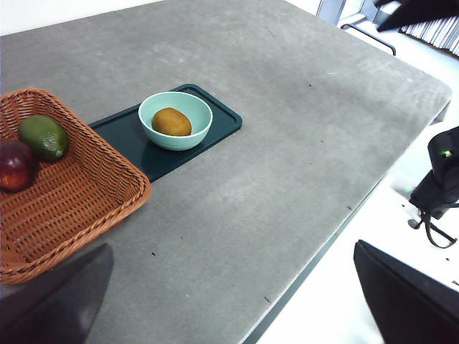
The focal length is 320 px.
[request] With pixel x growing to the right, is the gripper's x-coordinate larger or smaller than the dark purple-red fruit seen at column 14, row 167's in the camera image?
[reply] larger
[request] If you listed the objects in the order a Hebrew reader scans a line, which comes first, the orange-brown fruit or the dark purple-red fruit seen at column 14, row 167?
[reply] the orange-brown fruit
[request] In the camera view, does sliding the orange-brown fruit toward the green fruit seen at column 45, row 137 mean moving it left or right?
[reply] left
